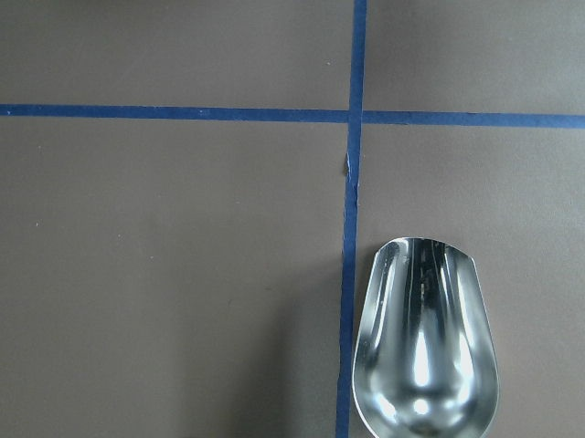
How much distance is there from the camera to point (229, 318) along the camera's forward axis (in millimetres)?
336

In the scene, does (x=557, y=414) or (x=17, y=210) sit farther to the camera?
(x=17, y=210)

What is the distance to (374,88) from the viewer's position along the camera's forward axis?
33.0cm

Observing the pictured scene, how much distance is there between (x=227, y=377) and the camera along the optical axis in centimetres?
33.5

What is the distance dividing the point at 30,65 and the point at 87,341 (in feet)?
0.773

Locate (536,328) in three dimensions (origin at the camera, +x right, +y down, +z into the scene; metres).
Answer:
(0.183, 0.083, 0.318)

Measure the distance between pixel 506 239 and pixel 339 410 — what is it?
0.184m

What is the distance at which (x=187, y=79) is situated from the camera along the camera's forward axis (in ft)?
1.122

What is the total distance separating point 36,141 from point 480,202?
1.187 feet

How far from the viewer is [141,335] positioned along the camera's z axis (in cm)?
34.1

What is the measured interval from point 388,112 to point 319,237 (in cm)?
11.2

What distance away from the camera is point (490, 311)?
32.1cm

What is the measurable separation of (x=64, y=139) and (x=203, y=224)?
13.7cm

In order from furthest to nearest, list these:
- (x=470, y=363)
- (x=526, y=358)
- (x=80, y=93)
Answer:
(x=80, y=93) → (x=526, y=358) → (x=470, y=363)

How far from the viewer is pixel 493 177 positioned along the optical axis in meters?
0.322

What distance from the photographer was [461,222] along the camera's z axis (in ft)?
1.061

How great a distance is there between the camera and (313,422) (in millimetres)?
329

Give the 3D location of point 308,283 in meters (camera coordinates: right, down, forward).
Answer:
(0.012, 0.052, 0.332)

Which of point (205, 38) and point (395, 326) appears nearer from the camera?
point (395, 326)

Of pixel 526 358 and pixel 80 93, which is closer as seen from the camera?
pixel 526 358

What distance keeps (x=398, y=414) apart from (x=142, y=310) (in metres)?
0.212

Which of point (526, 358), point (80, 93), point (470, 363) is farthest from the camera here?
point (80, 93)

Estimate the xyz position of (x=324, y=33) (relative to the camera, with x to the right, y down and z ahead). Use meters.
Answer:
(0.025, -0.146, 0.334)
